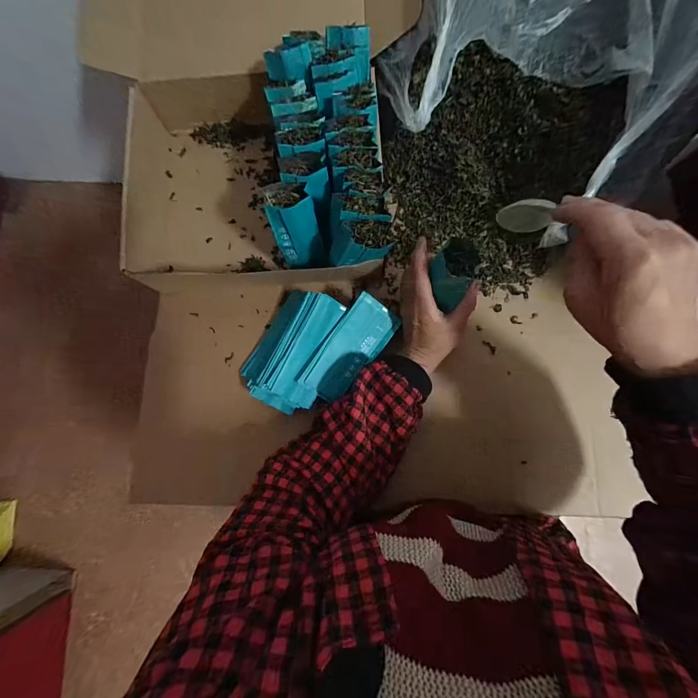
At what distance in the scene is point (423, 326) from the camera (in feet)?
1.223

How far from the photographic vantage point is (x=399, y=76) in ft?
1.323

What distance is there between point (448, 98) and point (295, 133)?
0.724 feet

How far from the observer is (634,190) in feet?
1.277

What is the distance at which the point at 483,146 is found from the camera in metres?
0.445

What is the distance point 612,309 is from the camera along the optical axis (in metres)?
0.225

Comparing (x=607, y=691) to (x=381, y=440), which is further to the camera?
(x=381, y=440)

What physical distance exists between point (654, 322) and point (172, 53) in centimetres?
65.2

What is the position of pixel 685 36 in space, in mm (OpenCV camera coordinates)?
(350, -325, 331)

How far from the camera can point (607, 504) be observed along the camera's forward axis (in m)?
0.403

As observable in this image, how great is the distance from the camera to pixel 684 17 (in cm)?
33.5

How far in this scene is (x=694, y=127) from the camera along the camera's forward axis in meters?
0.373

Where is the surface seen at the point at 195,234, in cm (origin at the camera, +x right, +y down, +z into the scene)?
(-22.5, -16.8, 46.7)

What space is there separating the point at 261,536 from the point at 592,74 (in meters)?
0.614

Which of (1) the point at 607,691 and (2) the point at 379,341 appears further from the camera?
(2) the point at 379,341

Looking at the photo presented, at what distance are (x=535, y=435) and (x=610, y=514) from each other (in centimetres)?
12.5

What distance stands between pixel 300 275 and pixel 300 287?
0.055 ft

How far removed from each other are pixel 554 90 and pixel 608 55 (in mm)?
55

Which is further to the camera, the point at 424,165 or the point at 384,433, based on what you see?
the point at 424,165

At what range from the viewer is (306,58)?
14.72 inches

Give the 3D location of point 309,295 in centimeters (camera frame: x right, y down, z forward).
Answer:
(-5.0, -6.7, 40.3)
